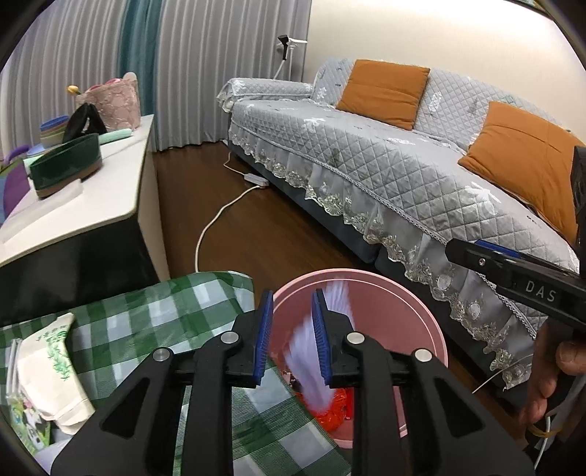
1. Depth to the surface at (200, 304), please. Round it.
21 cm
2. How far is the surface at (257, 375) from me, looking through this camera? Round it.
6 cm
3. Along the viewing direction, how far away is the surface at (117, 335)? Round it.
16 cm
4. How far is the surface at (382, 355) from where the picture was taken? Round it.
7 cm
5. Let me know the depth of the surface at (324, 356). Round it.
7 cm
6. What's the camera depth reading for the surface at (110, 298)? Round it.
19 cm
